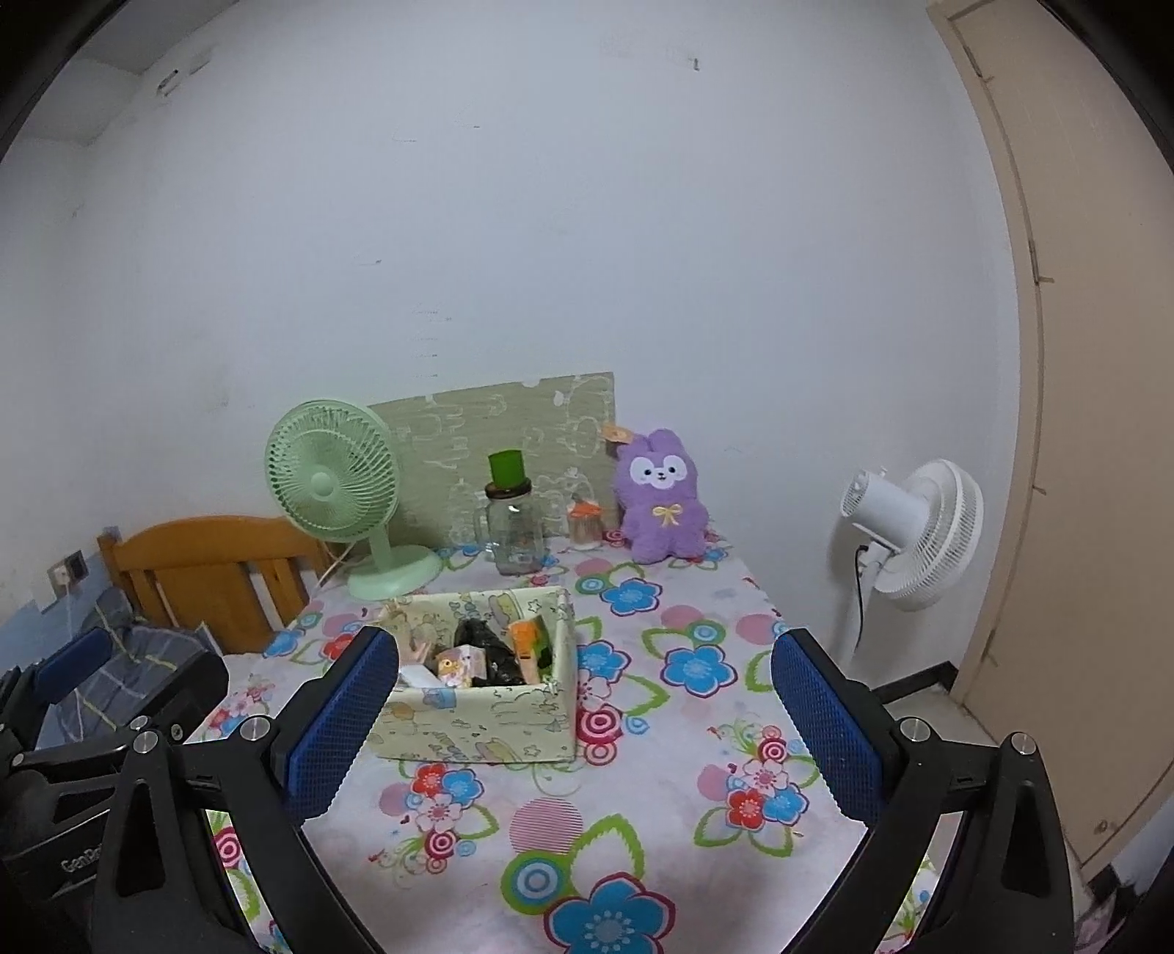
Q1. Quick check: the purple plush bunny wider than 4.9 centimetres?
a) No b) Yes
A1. b

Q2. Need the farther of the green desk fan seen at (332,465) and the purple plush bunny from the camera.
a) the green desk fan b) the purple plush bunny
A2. b

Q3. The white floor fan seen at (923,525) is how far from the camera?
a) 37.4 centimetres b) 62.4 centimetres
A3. b

